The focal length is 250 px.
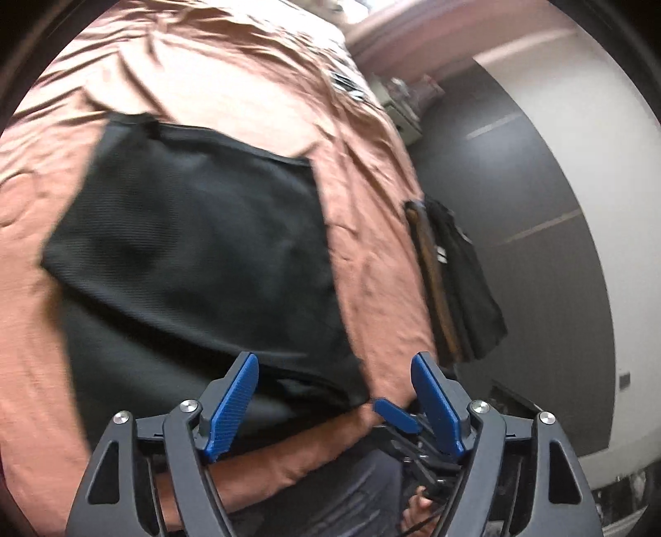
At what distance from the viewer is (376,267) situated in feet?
1.230

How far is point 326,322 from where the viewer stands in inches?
10.16

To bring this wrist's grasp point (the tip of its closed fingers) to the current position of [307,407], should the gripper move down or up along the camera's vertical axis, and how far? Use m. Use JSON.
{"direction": "down", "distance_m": 0.071}

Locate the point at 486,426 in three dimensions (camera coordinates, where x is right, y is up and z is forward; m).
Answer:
(0.049, -0.045, 0.061)

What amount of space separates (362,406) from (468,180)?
4.862ft

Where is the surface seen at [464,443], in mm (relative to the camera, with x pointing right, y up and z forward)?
(41, -49, 61)

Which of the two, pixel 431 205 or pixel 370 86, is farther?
pixel 370 86

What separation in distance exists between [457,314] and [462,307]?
1.7 centimetres

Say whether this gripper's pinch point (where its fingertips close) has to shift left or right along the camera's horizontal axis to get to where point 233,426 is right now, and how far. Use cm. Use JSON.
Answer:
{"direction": "left", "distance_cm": 3.7}

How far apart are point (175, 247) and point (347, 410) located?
0.733 ft

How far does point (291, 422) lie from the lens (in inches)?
7.32

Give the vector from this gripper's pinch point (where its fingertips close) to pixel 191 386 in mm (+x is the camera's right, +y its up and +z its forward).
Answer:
(-99, -35, 18)

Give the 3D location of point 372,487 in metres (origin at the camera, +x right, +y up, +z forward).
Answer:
(0.053, -0.270, 0.258)

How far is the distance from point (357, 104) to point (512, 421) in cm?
66.2

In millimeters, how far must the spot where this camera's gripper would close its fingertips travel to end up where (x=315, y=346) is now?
110

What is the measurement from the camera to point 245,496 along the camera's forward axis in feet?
0.462

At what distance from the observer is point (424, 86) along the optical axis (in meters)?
1.175

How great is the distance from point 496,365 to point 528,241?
725 millimetres

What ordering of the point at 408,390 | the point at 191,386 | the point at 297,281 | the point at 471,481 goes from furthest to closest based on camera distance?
the point at 408,390
the point at 297,281
the point at 191,386
the point at 471,481

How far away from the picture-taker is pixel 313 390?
213mm

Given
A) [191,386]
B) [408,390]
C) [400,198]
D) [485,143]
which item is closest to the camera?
[191,386]

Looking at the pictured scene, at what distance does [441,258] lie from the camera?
452 millimetres

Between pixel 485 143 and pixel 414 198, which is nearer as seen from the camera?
pixel 414 198

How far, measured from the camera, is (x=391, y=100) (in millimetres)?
1113

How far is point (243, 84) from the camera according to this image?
295 millimetres

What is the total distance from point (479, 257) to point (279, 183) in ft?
4.416
